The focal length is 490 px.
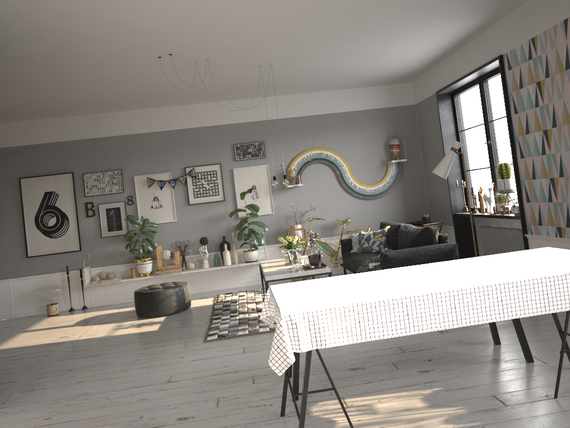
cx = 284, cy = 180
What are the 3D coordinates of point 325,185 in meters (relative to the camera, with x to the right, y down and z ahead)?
(0.67, 0.08, 8.10)

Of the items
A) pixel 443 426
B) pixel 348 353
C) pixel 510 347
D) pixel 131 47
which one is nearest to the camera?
pixel 443 426

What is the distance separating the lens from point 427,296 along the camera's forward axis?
233 cm

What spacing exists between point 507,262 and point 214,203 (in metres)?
5.61

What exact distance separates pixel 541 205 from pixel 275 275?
2893 millimetres

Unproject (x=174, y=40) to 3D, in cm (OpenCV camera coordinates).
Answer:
(-110, -139, 489)

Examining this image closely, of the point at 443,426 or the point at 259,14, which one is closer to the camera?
the point at 443,426

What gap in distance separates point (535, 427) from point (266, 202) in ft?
18.9

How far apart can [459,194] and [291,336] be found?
5650 millimetres

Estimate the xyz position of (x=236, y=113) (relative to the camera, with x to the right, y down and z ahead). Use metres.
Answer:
(-0.78, -1.08, 8.02)

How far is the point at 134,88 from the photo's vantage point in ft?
21.5

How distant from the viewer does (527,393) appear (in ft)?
9.51

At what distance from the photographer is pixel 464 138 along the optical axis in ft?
24.1

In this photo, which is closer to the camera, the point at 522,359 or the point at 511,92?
the point at 522,359

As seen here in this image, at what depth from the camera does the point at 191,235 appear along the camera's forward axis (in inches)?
309

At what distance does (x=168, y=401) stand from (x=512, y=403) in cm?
222

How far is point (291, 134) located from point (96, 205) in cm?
330

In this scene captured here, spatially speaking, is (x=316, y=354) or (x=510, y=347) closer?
(x=510, y=347)

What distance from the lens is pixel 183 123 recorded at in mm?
7938

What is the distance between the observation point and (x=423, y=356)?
147 inches

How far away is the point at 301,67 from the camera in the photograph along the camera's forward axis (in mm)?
6505

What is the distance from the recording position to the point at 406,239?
6066 mm

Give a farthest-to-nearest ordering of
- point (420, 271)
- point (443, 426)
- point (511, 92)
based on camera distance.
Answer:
point (511, 92), point (420, 271), point (443, 426)
